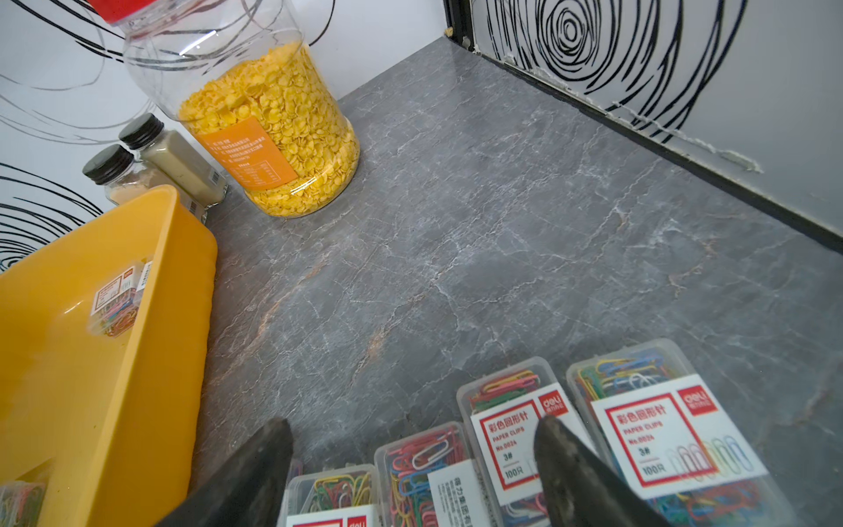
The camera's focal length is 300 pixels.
Distance from the claw tips to the jar at pixel column 217, row 57 is estimated at 268 millimetres.
To line the gripper up with the yellow storage box at pixel column 98, row 396, it needs to move 290 millimetres to the left.
For the fingertips to be even with the yellow storage box at pixel column 98, row 396, the arm must advance 125 millimetres.
